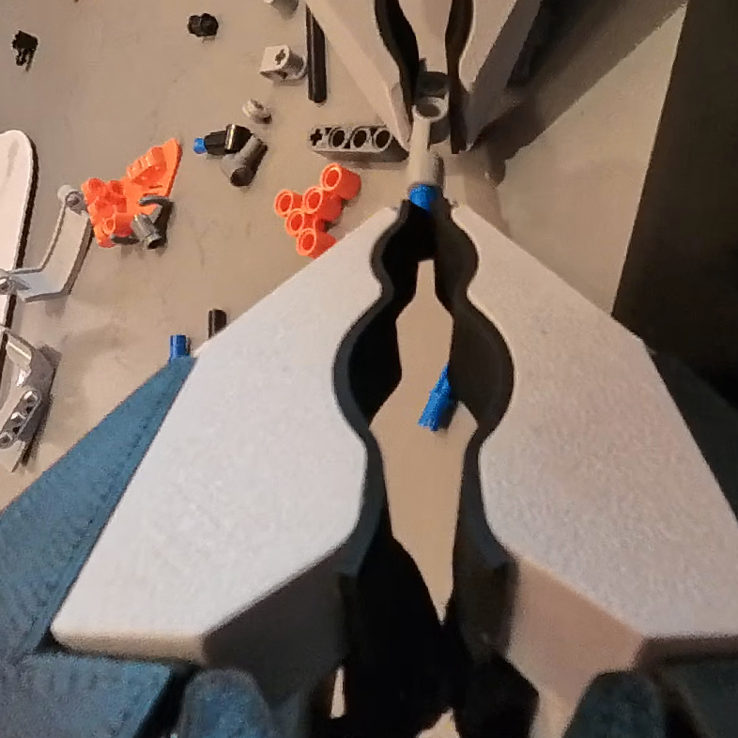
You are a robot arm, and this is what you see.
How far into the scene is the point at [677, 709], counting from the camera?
roughly 61mm
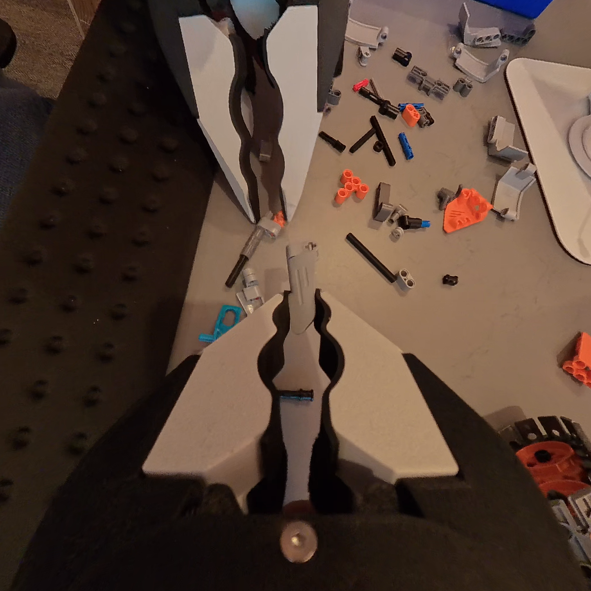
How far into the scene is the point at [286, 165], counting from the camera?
roughly 190mm
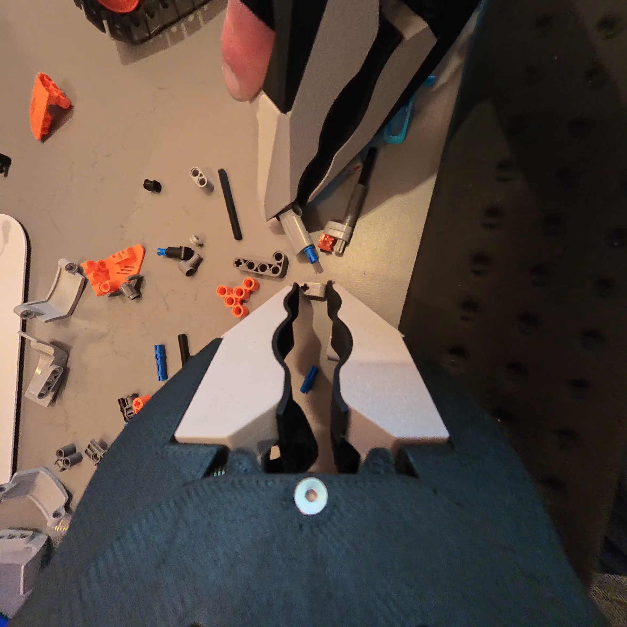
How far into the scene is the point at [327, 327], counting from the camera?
roughly 154mm
